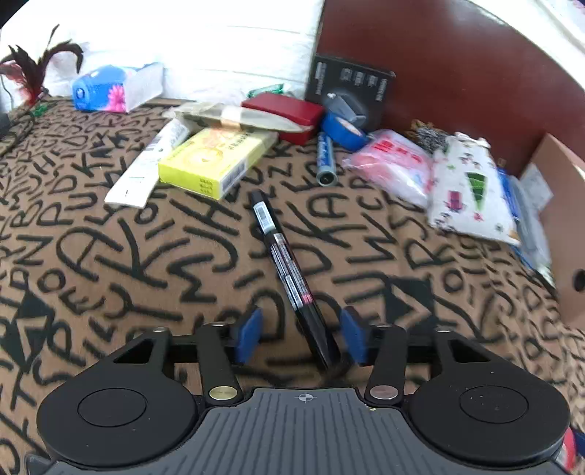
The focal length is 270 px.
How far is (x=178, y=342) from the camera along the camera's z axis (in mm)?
88

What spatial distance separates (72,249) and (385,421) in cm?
23.2

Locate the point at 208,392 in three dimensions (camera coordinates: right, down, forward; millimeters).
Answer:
(-24, 38, 61)

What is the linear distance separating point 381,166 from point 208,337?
0.743ft

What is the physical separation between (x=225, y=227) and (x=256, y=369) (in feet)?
0.356

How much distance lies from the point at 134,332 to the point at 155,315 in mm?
18

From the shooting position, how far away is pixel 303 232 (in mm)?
213

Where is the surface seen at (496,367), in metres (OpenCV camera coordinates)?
(0.057, 0.036, 0.060)

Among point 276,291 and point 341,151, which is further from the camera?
point 341,151

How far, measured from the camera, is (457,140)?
10.33 inches

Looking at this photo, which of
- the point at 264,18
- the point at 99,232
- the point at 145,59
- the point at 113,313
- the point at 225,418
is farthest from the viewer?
the point at 145,59

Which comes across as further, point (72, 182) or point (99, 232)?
point (72, 182)

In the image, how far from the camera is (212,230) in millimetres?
200

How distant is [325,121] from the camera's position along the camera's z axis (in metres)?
0.296

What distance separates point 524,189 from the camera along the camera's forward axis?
0.984ft

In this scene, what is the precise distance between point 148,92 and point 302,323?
425 millimetres

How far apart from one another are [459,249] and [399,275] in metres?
0.083

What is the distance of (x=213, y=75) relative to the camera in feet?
1.155

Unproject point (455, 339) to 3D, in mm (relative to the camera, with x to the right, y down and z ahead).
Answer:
(53, 33, 81)

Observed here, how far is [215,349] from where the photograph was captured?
0.081 metres

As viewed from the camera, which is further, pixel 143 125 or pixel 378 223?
pixel 143 125

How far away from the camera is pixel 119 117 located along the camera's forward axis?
11.79 inches

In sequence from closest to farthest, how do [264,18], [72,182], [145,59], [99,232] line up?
1. [99,232]
2. [72,182]
3. [264,18]
4. [145,59]
